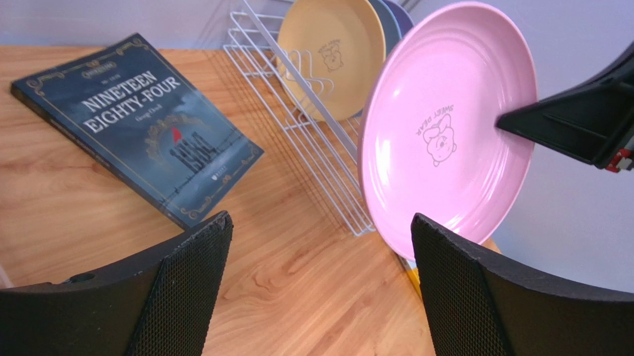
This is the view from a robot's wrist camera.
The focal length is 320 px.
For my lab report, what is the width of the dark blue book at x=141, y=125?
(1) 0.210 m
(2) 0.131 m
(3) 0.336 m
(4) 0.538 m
1
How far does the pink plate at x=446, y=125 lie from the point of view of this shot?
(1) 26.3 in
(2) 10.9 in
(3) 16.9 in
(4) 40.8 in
2
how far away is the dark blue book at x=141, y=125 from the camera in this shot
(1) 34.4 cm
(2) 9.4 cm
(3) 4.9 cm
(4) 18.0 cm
1
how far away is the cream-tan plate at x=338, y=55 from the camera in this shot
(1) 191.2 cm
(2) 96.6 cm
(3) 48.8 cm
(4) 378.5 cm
3
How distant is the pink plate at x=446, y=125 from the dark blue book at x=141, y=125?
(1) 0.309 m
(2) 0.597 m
1
